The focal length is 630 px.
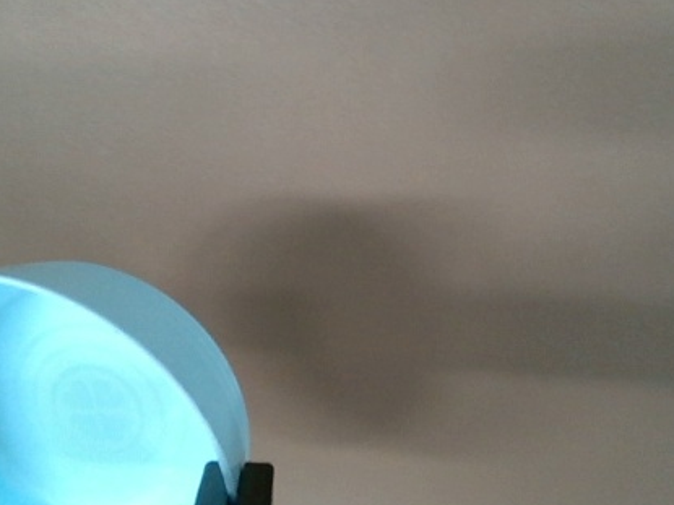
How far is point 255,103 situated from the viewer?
246 millimetres

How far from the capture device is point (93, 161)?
0.269 m

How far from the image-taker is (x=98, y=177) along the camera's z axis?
272mm

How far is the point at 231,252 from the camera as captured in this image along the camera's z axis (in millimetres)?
273

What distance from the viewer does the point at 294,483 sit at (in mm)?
316

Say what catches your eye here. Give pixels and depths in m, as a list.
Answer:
- blue bowl (5, 416): 0.185 m

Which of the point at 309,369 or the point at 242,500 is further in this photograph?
the point at 309,369

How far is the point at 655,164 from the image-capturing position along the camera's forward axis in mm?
227

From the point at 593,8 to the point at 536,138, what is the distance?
0.146ft

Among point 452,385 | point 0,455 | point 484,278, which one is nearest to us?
point 0,455

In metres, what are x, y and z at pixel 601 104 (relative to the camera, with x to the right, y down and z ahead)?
(0.090, -0.050, 0.223)

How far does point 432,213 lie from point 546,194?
0.041m

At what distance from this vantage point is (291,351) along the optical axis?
0.939 ft

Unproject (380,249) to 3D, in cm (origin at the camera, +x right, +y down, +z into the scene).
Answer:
(1.7, -0.1, 25.8)

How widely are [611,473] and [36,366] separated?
0.236 meters

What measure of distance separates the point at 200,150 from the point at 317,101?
0.054 m

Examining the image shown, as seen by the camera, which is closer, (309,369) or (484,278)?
(484,278)

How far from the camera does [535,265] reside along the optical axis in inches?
9.78
